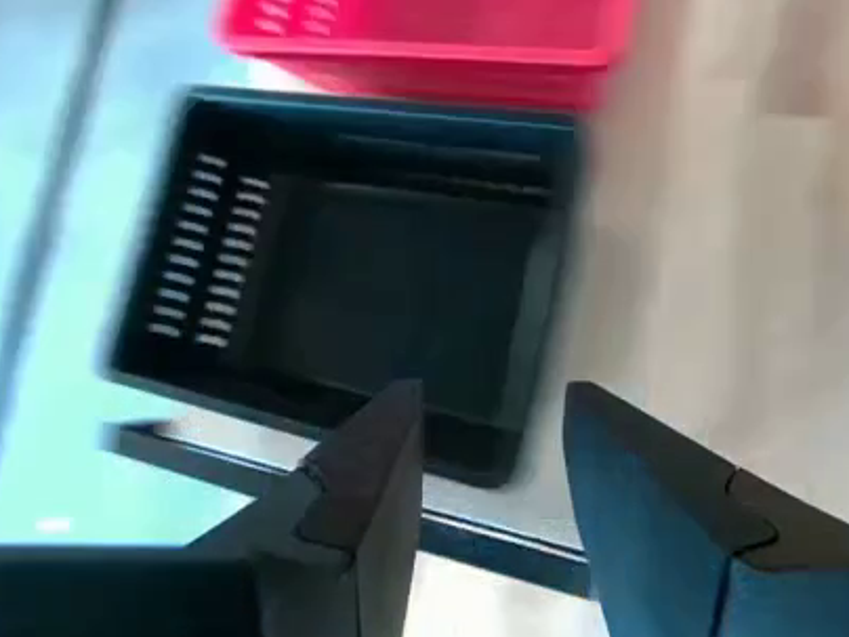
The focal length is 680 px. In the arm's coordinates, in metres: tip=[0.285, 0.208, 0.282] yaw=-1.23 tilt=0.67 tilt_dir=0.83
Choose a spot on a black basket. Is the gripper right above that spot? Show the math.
Black basket: pixel (351, 257)
Where the gripper would land: (650, 445)
Error right in the image ≈ -0.105 m
Error up in the image ≈ 0.076 m
Image right, in the arm's axes = (cos(yaw), sin(yaw)) = (cos(-1.23), sin(-1.23)) = (0.334, -0.942)
Image up, in the arm's axes = (-sin(yaw), cos(yaw)) = (0.942, 0.334)
Move = error right * image right + error up * image up = -0.105 * (0.334, -0.942) + 0.076 * (0.942, 0.334) = (0.037, 0.124) m
New position = tip + move = (0.285, 0.208) + (0.037, 0.124) = (0.322, 0.332) m
Distance to move = sqrt(0.037^2 + 0.124^2) = 0.129 m
Lined up (within 0.02 m)? 0.129 >= 0.02, so no
